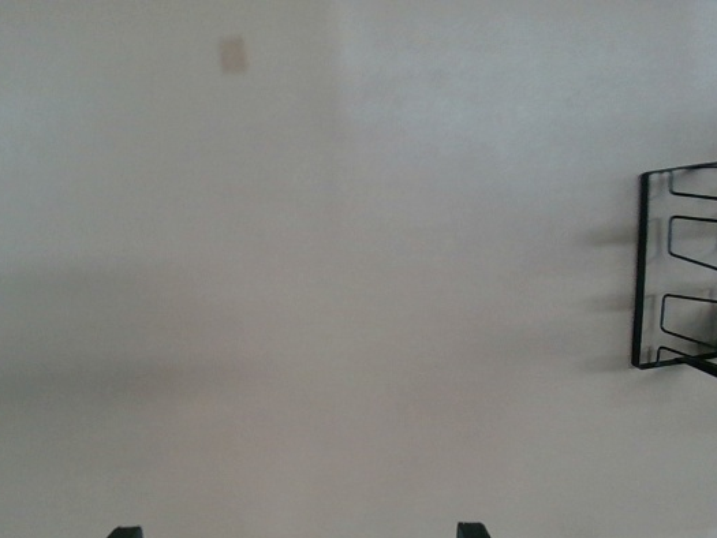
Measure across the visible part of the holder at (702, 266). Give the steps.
Actual size ≈ 22.5 cm
Opposite edges: (699, 164), (699, 369)
Apparent size = 369 − 164 = 205 px
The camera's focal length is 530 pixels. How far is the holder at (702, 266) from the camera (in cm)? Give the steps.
Depth = focal length × actual size ÷ apparent size = 530 × 22.5 ÷ 205 = 58.2 cm
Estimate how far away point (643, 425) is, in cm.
65.2
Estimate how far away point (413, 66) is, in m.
0.51
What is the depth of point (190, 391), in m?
0.58
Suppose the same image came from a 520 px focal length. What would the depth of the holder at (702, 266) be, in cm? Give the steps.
Depth = focal length × actual size ÷ apparent size = 520 × 22.5 ÷ 205 = 57.1 cm
